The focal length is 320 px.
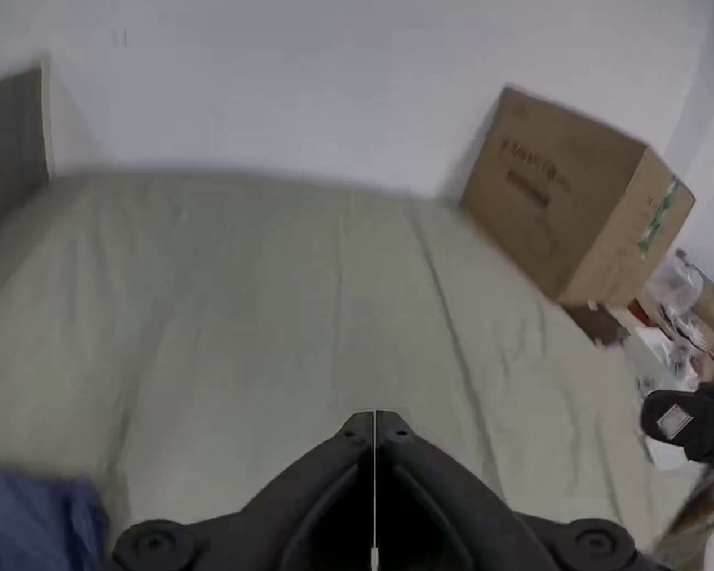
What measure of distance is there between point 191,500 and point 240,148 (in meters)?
0.927

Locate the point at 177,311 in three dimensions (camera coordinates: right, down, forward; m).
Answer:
(-0.276, 0.039, 0.444)

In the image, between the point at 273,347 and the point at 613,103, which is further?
the point at 613,103

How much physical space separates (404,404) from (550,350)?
39.3cm

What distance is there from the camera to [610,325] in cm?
76.9

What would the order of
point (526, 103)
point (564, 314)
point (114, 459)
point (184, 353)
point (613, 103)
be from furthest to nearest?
point (613, 103), point (526, 103), point (564, 314), point (184, 353), point (114, 459)

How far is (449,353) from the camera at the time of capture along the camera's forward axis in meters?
0.523

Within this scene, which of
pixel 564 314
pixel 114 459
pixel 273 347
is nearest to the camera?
pixel 114 459

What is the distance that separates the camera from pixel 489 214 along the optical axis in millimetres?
1049

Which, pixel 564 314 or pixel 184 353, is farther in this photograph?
pixel 564 314

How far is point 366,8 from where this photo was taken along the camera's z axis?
0.692 m

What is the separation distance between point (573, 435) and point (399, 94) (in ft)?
3.326

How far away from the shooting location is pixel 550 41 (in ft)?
2.629

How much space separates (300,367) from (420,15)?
100.4 cm

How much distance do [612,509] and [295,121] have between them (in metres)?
1.183

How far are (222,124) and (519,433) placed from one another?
105.1 cm

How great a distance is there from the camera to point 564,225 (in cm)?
74.5

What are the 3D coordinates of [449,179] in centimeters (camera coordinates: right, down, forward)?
(34.9, -40.4, 114.5)

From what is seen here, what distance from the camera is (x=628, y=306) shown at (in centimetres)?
92.7

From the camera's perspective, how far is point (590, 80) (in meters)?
0.915

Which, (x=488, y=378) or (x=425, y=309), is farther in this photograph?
(x=425, y=309)

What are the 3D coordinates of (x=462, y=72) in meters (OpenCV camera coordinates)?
(0.343, -0.710, 0.872)

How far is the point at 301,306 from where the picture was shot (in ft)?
1.720
